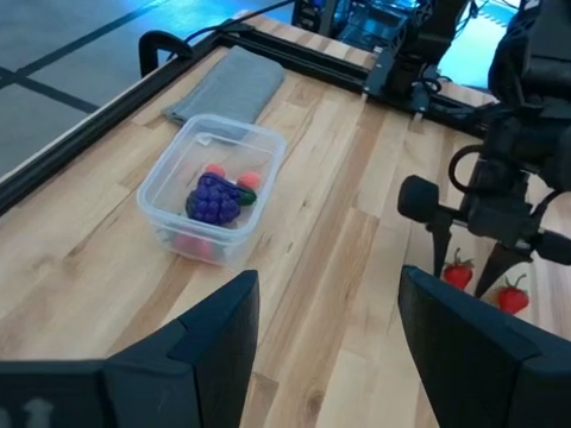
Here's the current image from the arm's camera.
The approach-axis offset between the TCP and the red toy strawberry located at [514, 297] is 29.8 centimeters.
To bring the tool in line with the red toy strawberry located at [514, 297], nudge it right.
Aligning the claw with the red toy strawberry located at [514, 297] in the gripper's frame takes 25.2 centimeters right and 18.8 centimeters down.
